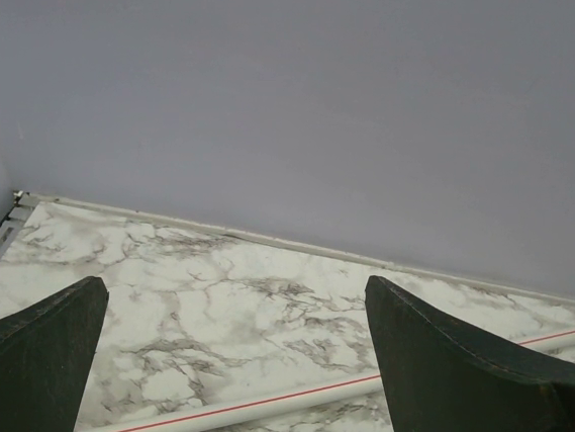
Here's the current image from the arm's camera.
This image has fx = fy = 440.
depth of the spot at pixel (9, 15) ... 47.9 cm
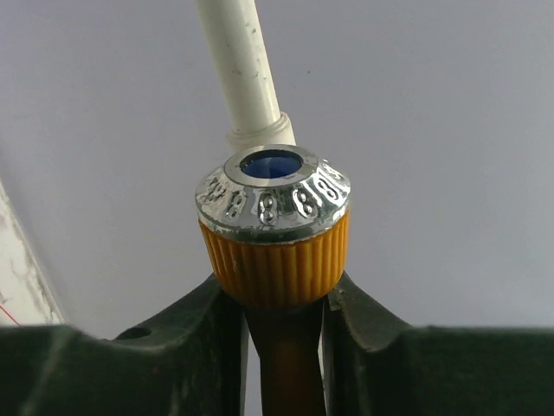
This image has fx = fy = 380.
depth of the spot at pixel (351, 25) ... 56.5 cm
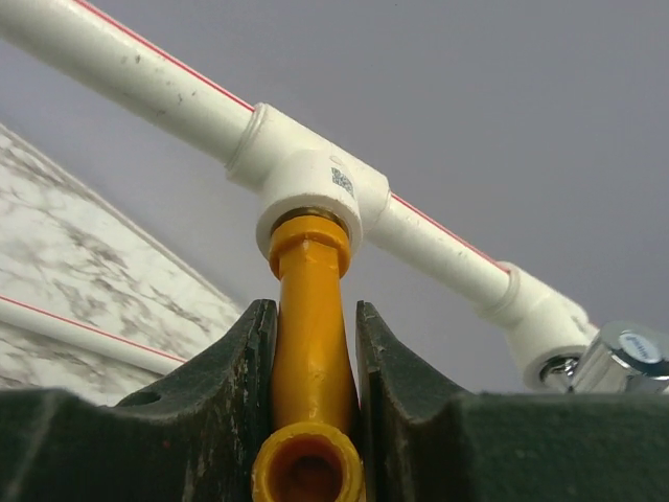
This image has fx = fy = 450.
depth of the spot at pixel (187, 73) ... 16.2 cm
